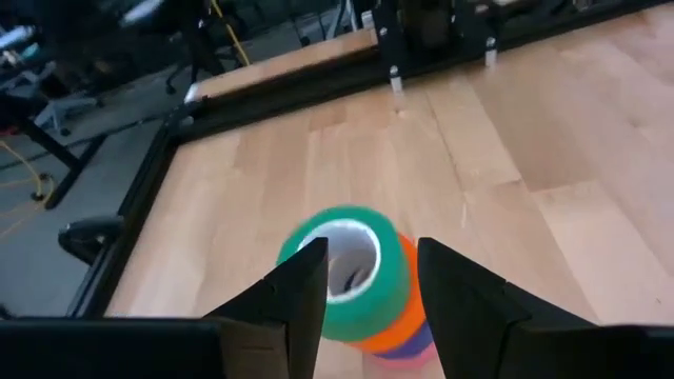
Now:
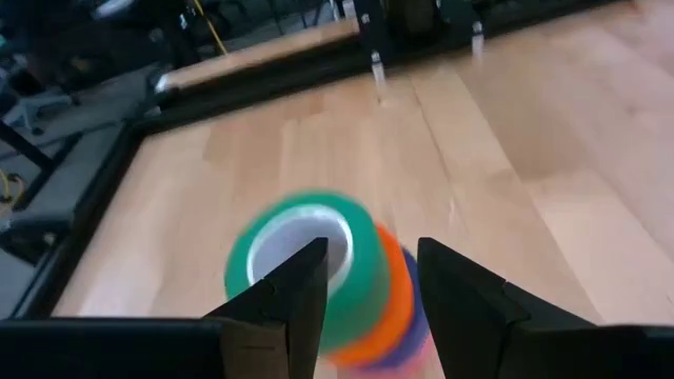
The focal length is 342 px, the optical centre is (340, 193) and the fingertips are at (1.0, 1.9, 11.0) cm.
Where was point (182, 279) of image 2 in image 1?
[221, 279]
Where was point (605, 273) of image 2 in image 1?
[603, 277]
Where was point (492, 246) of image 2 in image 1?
[500, 251]
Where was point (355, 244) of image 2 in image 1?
[383, 253]
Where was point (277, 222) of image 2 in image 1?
[318, 234]
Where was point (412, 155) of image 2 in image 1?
[427, 164]
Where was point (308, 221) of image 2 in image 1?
[340, 232]
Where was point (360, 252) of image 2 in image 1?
[387, 259]
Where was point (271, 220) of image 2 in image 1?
[312, 232]
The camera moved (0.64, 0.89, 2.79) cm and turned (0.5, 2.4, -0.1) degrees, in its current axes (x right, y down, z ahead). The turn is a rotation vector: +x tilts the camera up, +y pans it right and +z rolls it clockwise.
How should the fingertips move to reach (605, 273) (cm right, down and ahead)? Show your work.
Match in image 1: (603, 277)
Lens distortion: small
With the camera's turn undone = (603, 277) rotated by (-0.5, -2.4, 0.1) degrees = (581, 278)
Disparity in x = 581 − 605 = -24 px
Pixels from centre = 581 − 340 = 241 px
Depth = (focal length × move right − pixels from centre × move ahead) ÷ disparity = (342 × 0.64 − 241 × 2.79) ÷ (-24) = (218.88 − 672.39) ÷ (-24) = -453.51 ÷ (-24) = 18.9 cm
Right of the camera ≈ 14.8 cm
Down from the camera ≈ 4.5 cm
Offset = (right, down, depth) − fingertips = (14.8, 4.5, 18.9) − (1.0, 1.9, 11.0) = (13.8, 2.6, 7.9) cm
Between the fingers? no
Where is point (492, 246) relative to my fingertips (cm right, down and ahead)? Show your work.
Match in image 1: (500, 251)
Lens distortion: small
With the camera's turn undone = (500, 251) rotated by (-0.5, -2.4, 0.1) degrees = (483, 253)
Disparity in x = 483 − 492 = -9 px, too small to triangulate
Depth by eye ≈ 20.9 cm
Right of the camera = (x − centre x) × depth ÷ focal length = (492 − 340) × 20.9 ÷ 342 = 9.3 cm
Down from the camera = (y − centre y) × depth ÷ focal length = (246 − 193) × 20.9 ÷ 342 = 3.2 cm
Offset = (right, down, depth) − fingertips = (9.3, 3.2, 20.9) − (1.0, 1.9, 11.0) = (8.3, 1.3, 9.9) cm
Between the fingers? no
